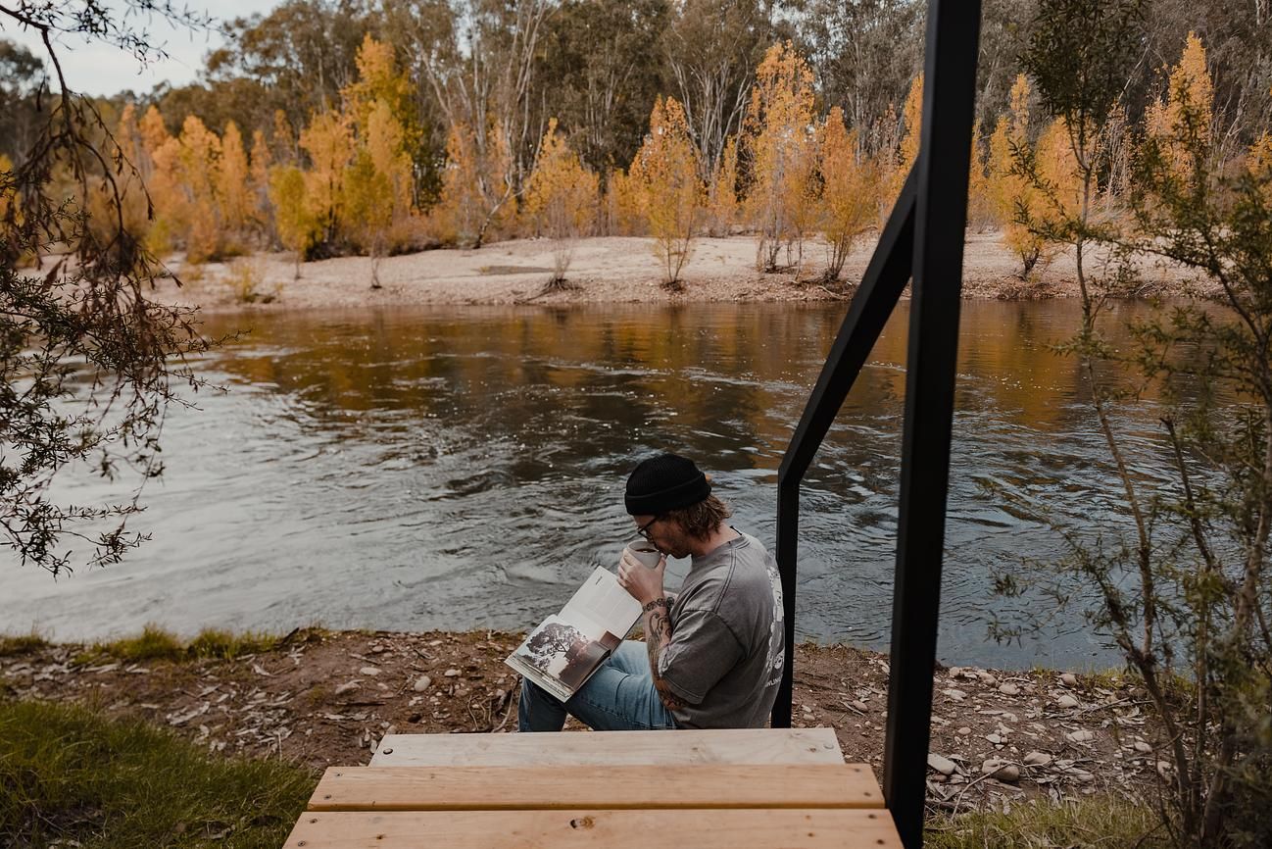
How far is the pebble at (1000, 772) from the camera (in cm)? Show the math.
Edge pixels: (982, 763), (1020, 776)
Real span ≈ 13.9 cm
Span in the image = sqrt((1020 - 982)^2 + (776 - 763)^2) = 40 px
Focal length ≈ 850 px
Distance = focal length * real span / span in the image = 850 * 13.9 / 40 = 295.4 cm
